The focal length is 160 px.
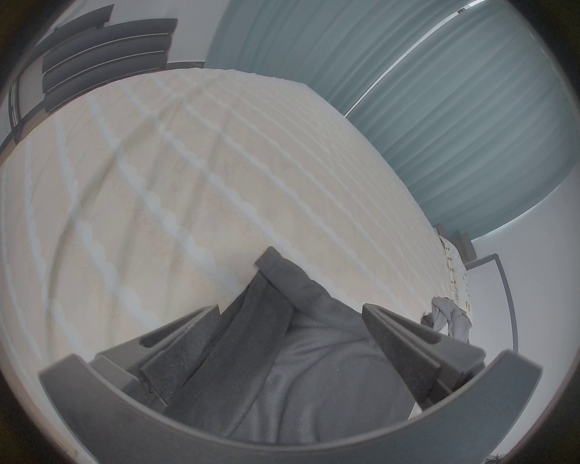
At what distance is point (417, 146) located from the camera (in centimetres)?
88.1

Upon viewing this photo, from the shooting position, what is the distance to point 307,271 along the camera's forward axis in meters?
0.189

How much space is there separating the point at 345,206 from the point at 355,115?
3.736ft

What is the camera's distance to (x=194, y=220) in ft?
0.474

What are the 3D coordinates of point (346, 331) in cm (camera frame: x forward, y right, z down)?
(16.8, 7.2, 12.5)

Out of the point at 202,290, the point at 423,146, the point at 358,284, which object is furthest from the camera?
the point at 423,146

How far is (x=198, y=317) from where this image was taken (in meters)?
0.071

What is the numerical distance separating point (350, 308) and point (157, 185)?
275mm

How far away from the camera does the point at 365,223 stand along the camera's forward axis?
318 mm

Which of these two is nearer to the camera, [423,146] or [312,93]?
[312,93]

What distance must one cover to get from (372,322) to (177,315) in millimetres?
145

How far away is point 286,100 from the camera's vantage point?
0.432 m

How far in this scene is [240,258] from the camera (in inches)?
6.06

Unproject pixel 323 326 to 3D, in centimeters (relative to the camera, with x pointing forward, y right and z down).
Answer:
(15.6, 3.9, 10.6)

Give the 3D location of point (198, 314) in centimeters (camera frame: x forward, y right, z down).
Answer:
(7.4, -5.1, 4.7)

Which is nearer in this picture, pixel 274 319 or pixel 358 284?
pixel 274 319

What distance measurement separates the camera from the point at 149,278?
10.3 centimetres

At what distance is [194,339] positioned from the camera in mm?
62

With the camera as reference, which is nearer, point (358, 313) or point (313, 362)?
point (313, 362)

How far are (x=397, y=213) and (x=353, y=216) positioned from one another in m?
0.316

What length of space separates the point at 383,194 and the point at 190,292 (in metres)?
0.574

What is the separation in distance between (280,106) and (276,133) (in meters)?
0.176

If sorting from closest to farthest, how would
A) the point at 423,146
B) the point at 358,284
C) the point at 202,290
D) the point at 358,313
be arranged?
the point at 202,290, the point at 358,313, the point at 358,284, the point at 423,146
